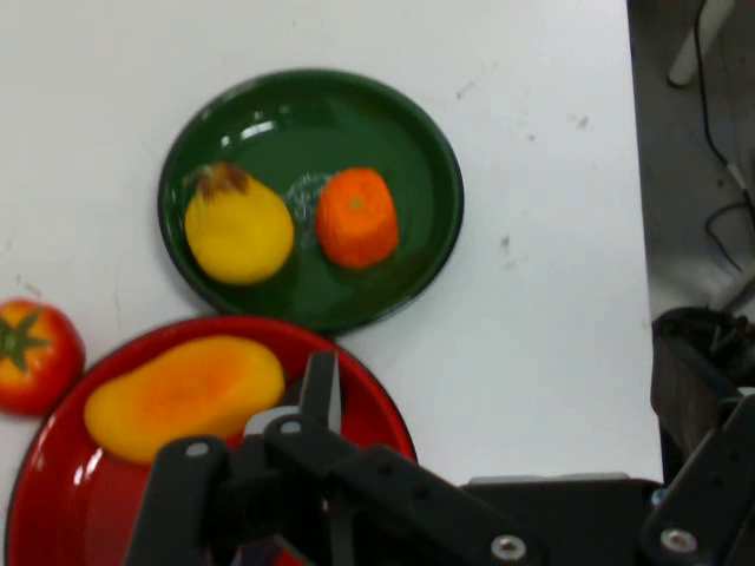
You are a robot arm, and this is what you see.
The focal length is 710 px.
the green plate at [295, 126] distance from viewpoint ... 22.8 in
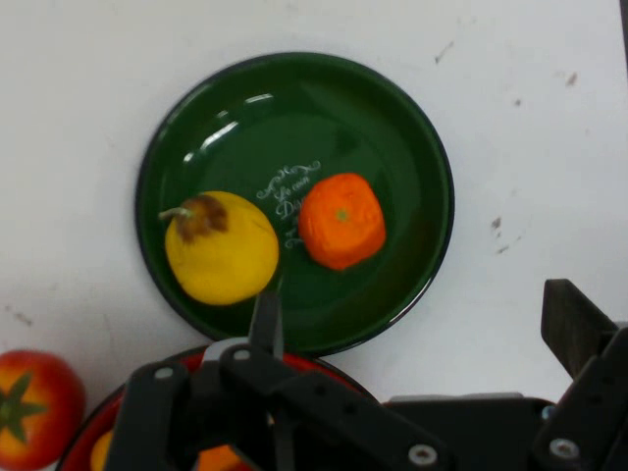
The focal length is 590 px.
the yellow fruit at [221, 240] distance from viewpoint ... 14.1 in
